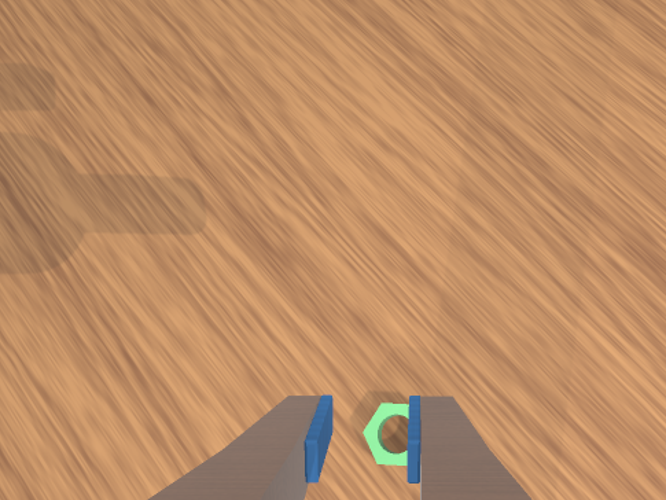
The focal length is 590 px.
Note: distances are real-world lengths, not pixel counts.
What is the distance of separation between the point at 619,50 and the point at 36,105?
0.500m

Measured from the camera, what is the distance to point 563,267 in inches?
16.52

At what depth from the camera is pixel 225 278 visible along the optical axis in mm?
473

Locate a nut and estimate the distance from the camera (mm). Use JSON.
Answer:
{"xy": [376, 434], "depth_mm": 394}

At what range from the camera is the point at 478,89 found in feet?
1.565

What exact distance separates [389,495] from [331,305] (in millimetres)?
138

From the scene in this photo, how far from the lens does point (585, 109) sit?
1.485 feet

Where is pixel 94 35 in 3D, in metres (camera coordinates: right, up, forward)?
(-0.210, 0.192, 0.570)

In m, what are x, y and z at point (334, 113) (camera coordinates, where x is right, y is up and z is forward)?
(0.003, 0.113, 0.497)

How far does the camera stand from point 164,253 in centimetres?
49.0

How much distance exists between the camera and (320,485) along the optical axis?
41.3cm

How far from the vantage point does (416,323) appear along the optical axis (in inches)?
16.97

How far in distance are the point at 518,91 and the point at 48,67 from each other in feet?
1.348

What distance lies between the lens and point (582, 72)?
463mm
